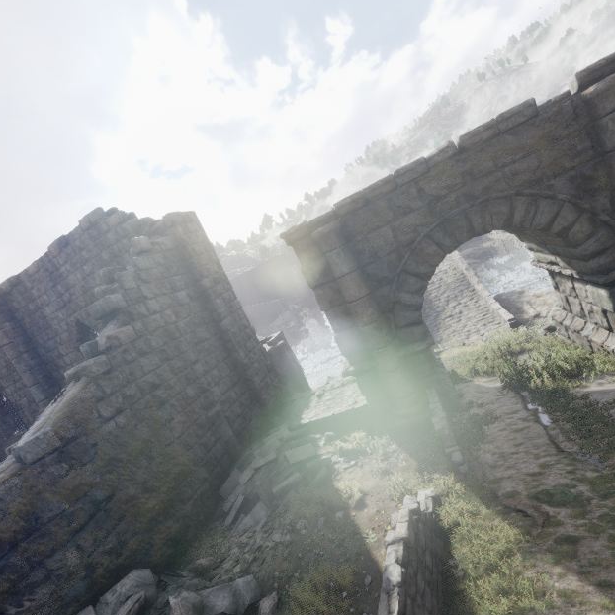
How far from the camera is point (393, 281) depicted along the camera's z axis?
733 centimetres

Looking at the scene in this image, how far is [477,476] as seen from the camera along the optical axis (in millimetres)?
5023

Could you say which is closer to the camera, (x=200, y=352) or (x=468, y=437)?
(x=468, y=437)

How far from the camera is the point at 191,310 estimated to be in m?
9.34

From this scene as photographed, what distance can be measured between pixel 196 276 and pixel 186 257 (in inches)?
25.3

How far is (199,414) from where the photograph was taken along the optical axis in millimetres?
8301

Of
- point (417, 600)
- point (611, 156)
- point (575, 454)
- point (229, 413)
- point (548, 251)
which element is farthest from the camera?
point (229, 413)

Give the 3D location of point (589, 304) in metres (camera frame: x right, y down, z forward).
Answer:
(6.64, -0.08, 7.44)

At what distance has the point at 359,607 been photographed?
398 centimetres

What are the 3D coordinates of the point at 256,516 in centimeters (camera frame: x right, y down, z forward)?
(-106, 433, 660)

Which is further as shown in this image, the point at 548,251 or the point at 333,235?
the point at 548,251

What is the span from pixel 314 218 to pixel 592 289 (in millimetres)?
6302

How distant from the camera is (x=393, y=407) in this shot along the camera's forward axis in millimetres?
8010

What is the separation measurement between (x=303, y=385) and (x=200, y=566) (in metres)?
7.56

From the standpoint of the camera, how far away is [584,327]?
26.1ft

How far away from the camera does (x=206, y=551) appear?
246 inches

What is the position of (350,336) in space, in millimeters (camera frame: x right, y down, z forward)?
(1063, 717, 7828)

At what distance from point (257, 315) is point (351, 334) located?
37.1m

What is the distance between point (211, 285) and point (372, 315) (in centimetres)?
536

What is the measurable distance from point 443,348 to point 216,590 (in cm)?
1323

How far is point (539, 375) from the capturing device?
7278mm

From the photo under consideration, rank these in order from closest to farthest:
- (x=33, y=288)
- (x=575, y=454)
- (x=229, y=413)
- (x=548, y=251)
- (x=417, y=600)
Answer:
(x=417, y=600)
(x=575, y=454)
(x=548, y=251)
(x=229, y=413)
(x=33, y=288)

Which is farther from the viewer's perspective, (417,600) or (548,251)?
(548,251)
